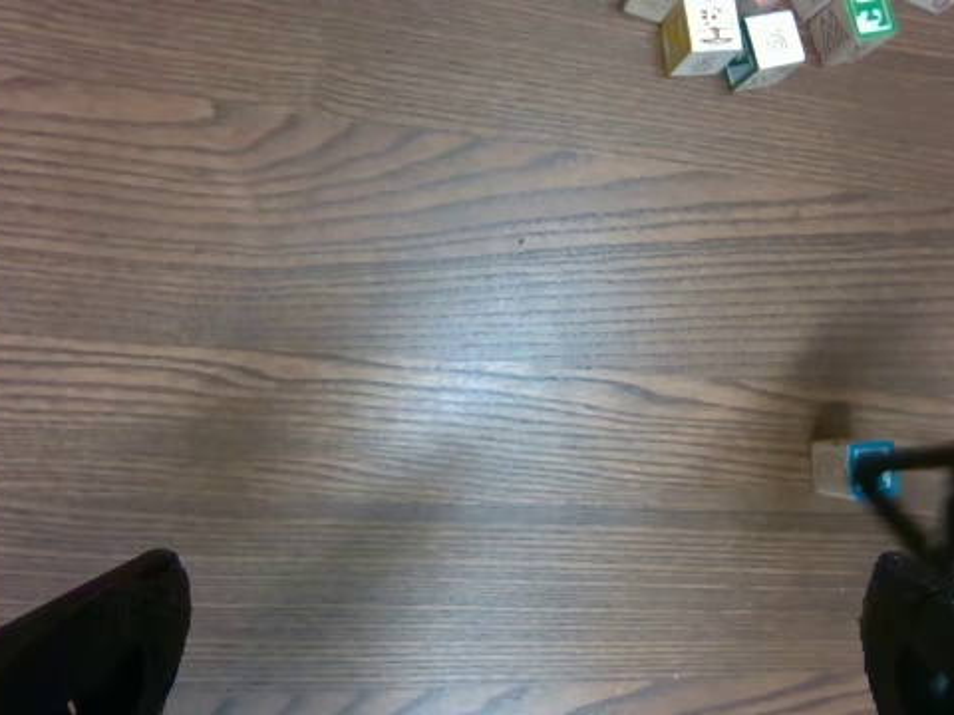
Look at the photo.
(1) Which is horizontally closer to the left edge of the image, the blue-printed block at (885,479) or the whitish block at (708,38)?
(A) the blue-printed block (B) the whitish block
Solution: B
(2) Sliding the blue-printed block at (885,479) away from the whitish block at (708,38)? Push it left or right, as the camera sees it?
(A) left (B) right
Solution: B
(3) As seen from the camera, a string stretched from the gripper to the cube at (845,36) would run in which direction, left or right?
(A) right (B) left
Solution: A
